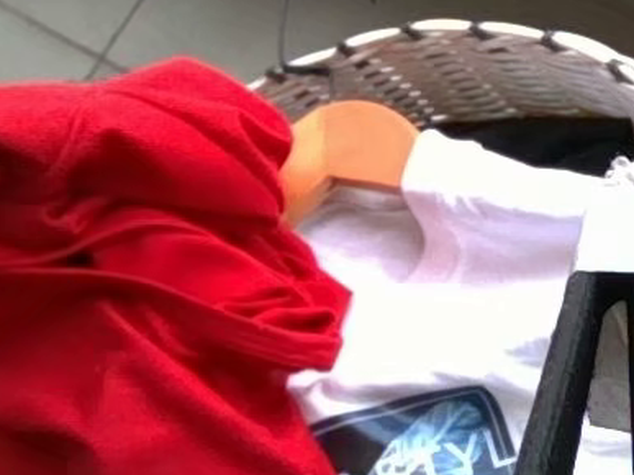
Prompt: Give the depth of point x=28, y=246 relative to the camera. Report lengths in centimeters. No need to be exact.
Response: 44

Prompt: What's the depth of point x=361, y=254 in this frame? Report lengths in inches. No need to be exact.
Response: 21

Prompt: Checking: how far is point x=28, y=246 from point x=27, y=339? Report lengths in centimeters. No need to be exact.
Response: 4

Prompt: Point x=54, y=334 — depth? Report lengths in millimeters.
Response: 453

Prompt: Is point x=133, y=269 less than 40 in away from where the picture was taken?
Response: yes

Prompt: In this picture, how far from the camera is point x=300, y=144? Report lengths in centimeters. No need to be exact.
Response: 53

